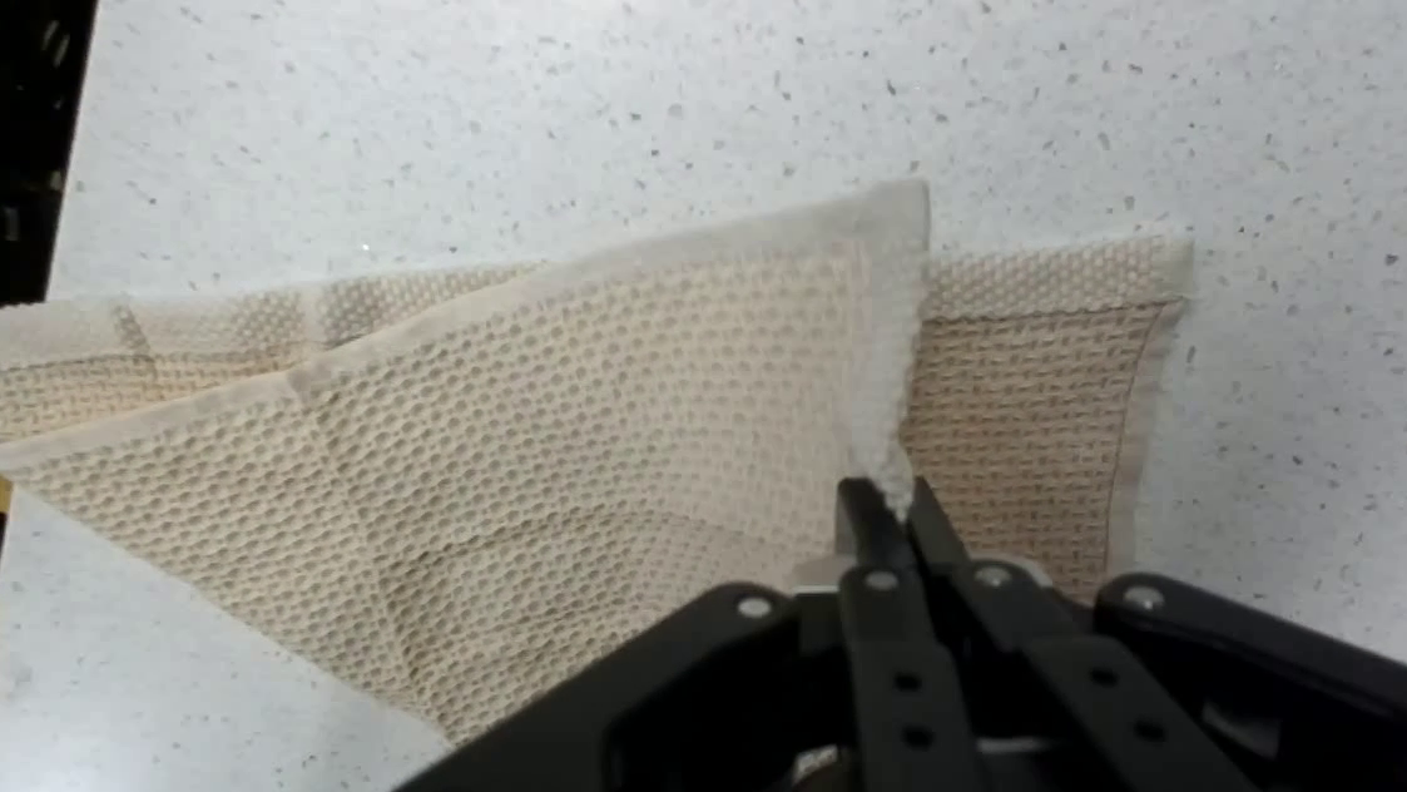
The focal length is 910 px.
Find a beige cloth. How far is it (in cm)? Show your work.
Location: (452, 465)
Edge pixels: (117, 541), (1151, 395)
Span in the image = √((1151 - 117)² + (541 - 395)²) = 1044 px
True span ≈ 28.8 cm
Depth = focal length · true span / span in the image = 910 · 28.8 / 1044 = 25.1 cm
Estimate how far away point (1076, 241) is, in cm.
22.3
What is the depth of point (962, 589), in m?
0.124
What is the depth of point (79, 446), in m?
0.249
